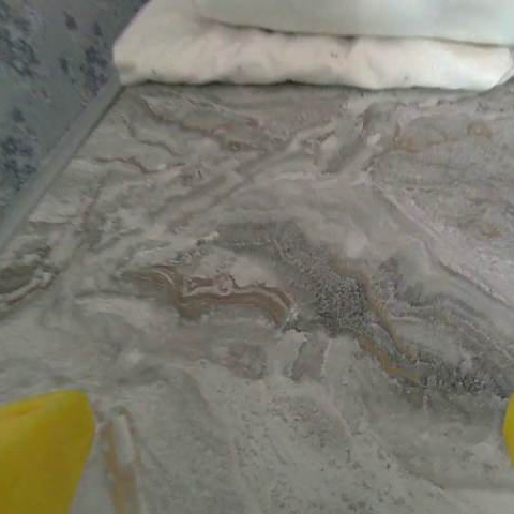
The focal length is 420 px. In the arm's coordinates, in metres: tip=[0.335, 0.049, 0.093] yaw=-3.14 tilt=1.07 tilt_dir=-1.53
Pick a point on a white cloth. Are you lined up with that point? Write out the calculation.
White cloth: at (168, 45)
Going straight down, the gripper lands at: (310, 471)
Error right in the picture ≈ -0.088 m
Error up in the picture ≈ 0.251 m
Picture right, in the arm's axes = (cos(yaw), sin(yaw)) = (cos(-3.14), sin(-3.14)) = (-1.000, -0.002)
Picture up, in the arm's axes = (-sin(yaw), cos(yaw)) = (0.002, -1.000)
Move = error right × picture right + error up × picture up = -0.088 × (-1.000, -0.002) + 0.251 × (0.002, -1.000) = (0.089, -0.251) m
New position = tip + move = (0.335, 0.049) + (0.089, -0.251) = (0.424, -0.202) m
Distance to move = √(0.089² + (-0.251)²) = 0.266 m
Lined up (within 0.02 m)? 0.266 ≥ 0.02, so no
